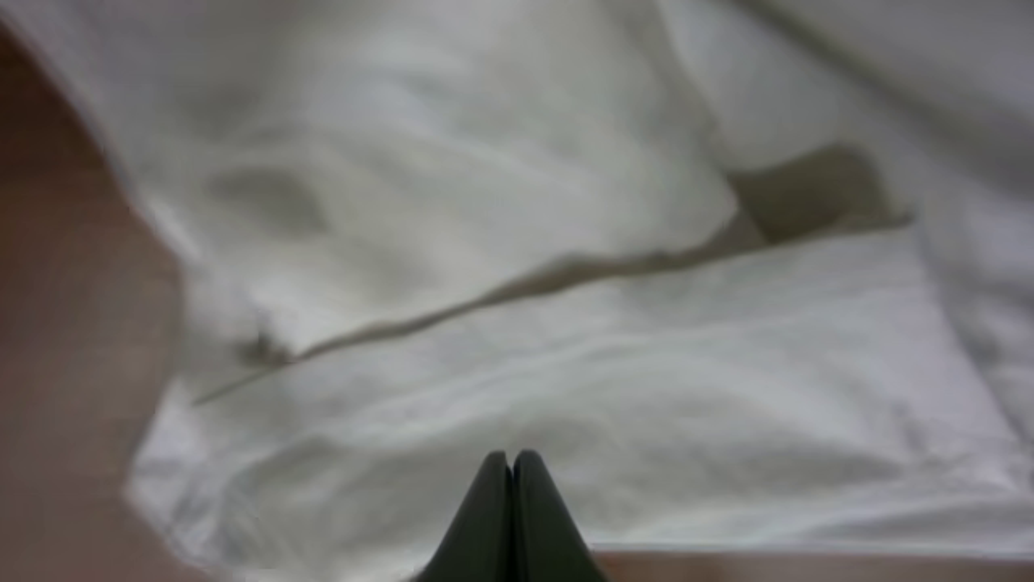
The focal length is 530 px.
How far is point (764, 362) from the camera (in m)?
0.14
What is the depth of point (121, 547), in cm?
19.7
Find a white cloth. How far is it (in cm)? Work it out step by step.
Location: (533, 372)
Endpoints: (158, 422), (986, 392)
Size in pixels = √((986 − 158)² + (422 − 392)²) = 829 px
True size ≈ 24.0 cm
Distance from the camera = focal length × true size / size in pixels = 530 × 24.0 / 829 = 15.3 cm
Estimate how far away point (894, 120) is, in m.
0.11
